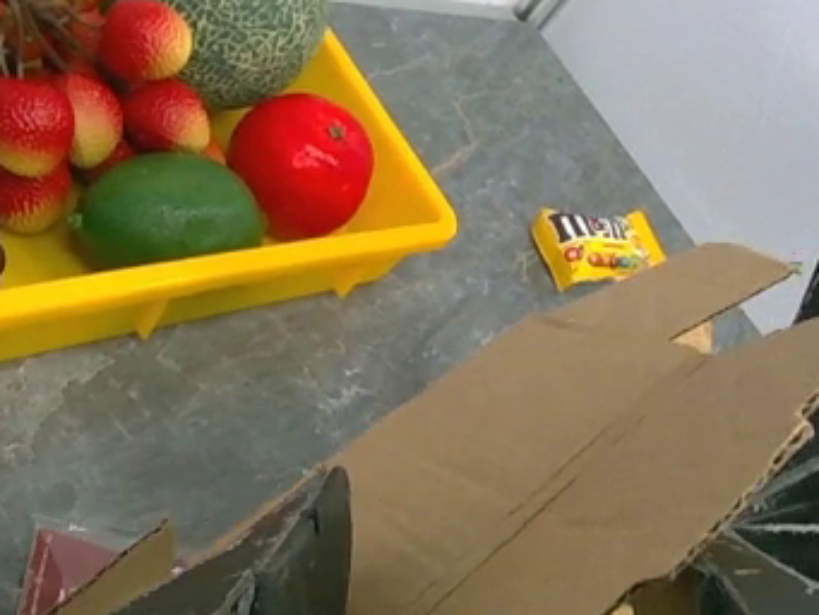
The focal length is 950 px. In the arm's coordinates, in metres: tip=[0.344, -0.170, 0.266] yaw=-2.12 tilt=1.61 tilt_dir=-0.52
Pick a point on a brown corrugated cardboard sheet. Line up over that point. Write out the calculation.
Brown corrugated cardboard sheet: at (572, 462)
Going straight down, the gripper lands at: (469, 506)
Gap right in the picture ≈ 0.013 m
Gap up in the picture ≈ 0.007 m
Picture right, in the arm's axes = (cos(yaw), sin(yaw)) = (cos(-2.12), sin(-2.12)) = (-0.522, -0.853)
Picture up, in the arm's axes = (-sin(yaw), cos(yaw)) = (0.853, -0.522)
Move = gap right × picture right + gap up × picture up = 0.013 × (-0.522, -0.853) + 0.007 × (0.853, -0.522) = (-0.001, -0.015) m
New position = tip + move = (0.344, -0.170) + (-0.001, -0.015) = (0.343, -0.185) m
Length of the move = √((-0.001)² + (-0.015)²) = 0.015 m
Already lined up (within 0.02 m)? 0.015 < 0.02, so yes
